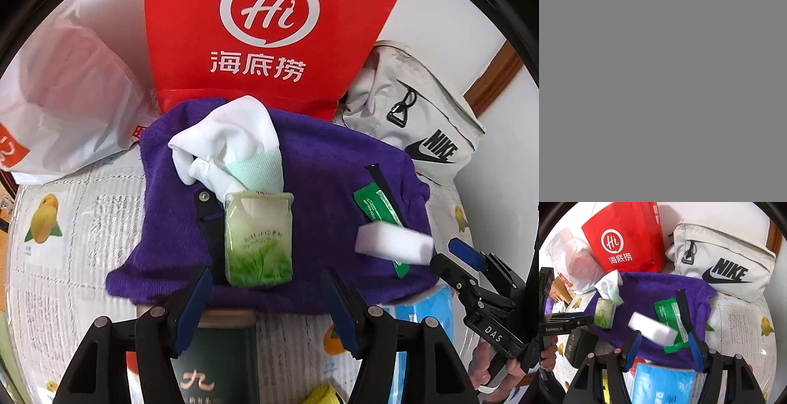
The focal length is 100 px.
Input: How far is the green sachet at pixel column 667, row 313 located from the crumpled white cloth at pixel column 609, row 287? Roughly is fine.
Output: 7 inches
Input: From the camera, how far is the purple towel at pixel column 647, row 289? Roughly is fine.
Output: Estimated at 11 inches.
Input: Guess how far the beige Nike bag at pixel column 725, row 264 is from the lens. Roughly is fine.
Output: Its depth is about 7 inches.
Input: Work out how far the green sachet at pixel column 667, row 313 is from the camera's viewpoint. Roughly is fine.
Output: About 9 inches.
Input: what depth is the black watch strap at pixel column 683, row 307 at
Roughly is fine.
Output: Around 9 inches.
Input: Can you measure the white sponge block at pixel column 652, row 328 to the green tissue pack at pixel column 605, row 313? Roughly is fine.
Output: It comes to 6 inches.
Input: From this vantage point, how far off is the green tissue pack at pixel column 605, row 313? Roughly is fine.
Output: It's 8 inches away.
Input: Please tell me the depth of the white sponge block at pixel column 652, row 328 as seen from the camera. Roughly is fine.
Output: Maybe 6 inches.
